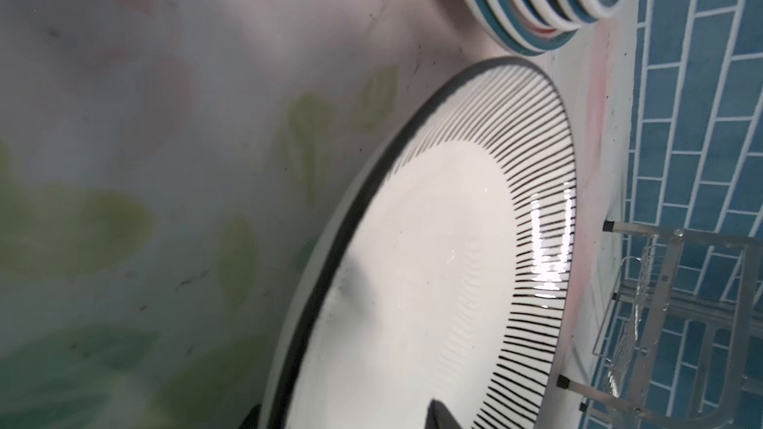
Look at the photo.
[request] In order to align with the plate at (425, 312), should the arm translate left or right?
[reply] right
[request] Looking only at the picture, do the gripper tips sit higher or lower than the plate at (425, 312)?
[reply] lower
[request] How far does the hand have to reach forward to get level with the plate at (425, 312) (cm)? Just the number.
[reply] 5.2
